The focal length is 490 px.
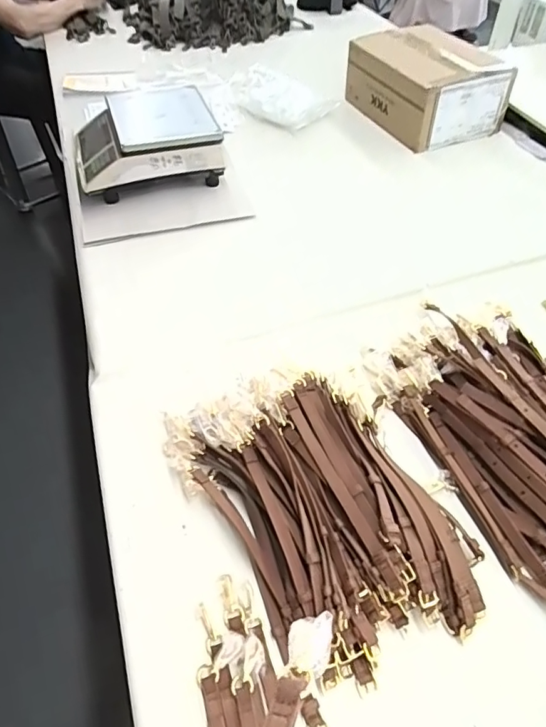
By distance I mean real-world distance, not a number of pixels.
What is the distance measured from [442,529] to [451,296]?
0.451m

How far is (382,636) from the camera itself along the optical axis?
55.6cm

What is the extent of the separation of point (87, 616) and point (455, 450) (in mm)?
1670

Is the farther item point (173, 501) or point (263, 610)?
point (173, 501)

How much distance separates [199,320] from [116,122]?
0.461 metres

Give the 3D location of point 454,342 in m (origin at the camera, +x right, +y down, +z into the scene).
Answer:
(0.277, -0.032, 0.755)

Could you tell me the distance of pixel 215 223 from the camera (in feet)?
3.438

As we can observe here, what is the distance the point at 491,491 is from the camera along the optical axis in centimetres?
65.2

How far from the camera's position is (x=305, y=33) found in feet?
5.648

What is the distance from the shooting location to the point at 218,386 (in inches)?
30.73

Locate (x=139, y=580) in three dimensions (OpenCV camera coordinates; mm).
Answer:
(-163, 265, 601)

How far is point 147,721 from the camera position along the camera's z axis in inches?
19.98

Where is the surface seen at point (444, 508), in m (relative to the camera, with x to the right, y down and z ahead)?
(0.226, 0.191, 0.650)

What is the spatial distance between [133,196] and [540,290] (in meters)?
0.826

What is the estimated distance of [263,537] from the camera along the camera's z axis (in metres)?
0.628

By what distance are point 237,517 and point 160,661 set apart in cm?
17.7

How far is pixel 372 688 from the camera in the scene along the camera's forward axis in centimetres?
53.0

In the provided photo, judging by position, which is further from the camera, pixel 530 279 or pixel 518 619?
pixel 530 279

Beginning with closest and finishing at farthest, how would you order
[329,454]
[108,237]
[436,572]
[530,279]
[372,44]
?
1. [436,572]
2. [329,454]
3. [530,279]
4. [108,237]
5. [372,44]

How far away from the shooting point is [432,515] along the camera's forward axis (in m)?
0.615

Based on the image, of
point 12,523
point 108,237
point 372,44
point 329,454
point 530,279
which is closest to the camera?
point 329,454

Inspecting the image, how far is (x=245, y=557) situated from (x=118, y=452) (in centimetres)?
24.0

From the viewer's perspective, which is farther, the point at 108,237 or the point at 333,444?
the point at 108,237
